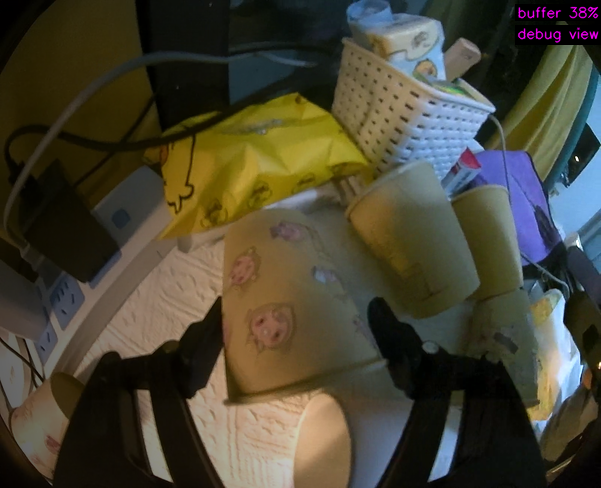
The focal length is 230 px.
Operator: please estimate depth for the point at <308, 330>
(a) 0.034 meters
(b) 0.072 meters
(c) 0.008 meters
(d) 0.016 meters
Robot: (b) 0.072 meters
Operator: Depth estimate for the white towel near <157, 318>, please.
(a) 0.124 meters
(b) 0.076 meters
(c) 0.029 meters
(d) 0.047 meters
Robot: (a) 0.124 meters
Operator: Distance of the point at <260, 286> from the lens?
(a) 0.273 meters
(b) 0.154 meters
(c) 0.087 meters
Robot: (c) 0.087 meters
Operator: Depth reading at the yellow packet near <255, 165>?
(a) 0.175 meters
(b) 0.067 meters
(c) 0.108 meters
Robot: (c) 0.108 meters
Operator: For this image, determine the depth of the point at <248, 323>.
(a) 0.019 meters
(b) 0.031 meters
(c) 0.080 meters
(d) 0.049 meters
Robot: (c) 0.080 meters
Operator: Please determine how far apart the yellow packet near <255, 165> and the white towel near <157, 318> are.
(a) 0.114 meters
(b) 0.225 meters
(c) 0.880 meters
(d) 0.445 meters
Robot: (a) 0.114 meters
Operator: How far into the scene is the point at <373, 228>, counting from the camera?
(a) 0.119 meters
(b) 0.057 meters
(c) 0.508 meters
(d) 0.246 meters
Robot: (a) 0.119 meters
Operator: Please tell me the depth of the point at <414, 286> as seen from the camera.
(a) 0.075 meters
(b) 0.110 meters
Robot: (b) 0.110 meters
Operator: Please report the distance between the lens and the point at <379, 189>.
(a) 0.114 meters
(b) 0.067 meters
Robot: (a) 0.114 meters
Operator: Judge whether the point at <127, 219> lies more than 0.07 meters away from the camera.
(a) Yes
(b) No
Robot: (a) Yes
